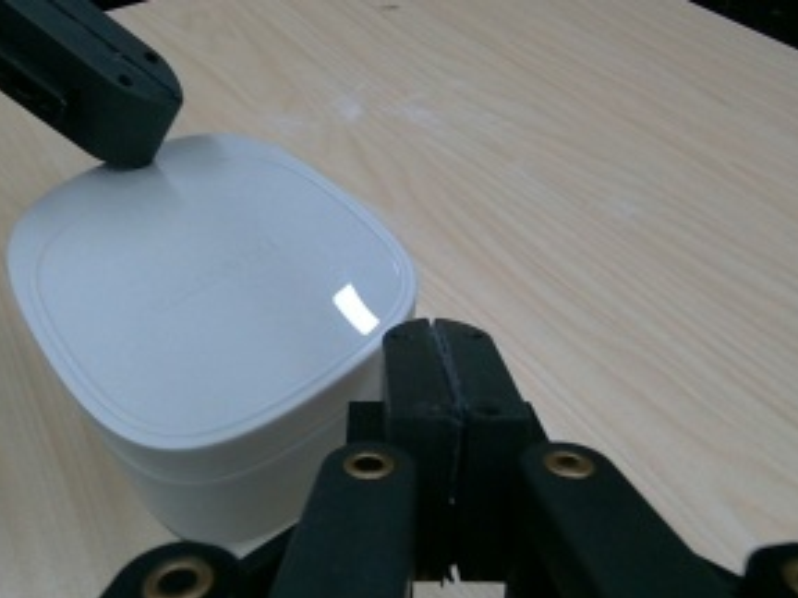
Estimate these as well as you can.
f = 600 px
Question: narrower than 3 cm, the lid at pixel 214,283?
Answer: No

Question: distance camera the lid at pixel 214,283
Tell me briefly.
Answer: About 12.3 cm.

